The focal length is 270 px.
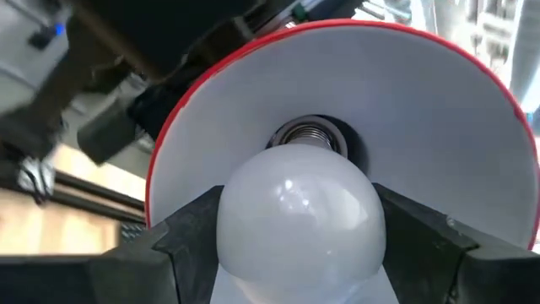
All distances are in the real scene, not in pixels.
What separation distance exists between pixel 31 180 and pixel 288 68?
0.626 meters

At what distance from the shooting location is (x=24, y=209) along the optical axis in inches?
19.91

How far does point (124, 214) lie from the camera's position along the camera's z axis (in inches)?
26.45

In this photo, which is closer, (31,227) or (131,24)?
(131,24)

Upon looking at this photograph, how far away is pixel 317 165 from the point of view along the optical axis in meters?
0.086

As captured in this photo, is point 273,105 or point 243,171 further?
point 273,105

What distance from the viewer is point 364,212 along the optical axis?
0.081 m

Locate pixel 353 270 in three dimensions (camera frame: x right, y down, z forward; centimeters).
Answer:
(2.4, 3.4, 7.8)

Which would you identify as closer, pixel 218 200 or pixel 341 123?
pixel 218 200

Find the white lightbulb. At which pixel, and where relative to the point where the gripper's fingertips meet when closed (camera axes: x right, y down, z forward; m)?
(294, 221), offset (-0.003, 0.001, -0.031)

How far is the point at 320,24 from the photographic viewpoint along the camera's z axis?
8.8cm

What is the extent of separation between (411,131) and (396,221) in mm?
52

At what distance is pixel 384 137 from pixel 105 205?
698 mm

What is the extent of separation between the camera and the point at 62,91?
15.30 inches

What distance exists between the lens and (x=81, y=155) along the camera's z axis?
0.692 meters

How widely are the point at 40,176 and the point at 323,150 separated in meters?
0.644

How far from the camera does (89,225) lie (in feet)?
1.942

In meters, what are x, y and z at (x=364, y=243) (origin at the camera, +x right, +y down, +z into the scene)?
(0.028, 0.027, 0.079)
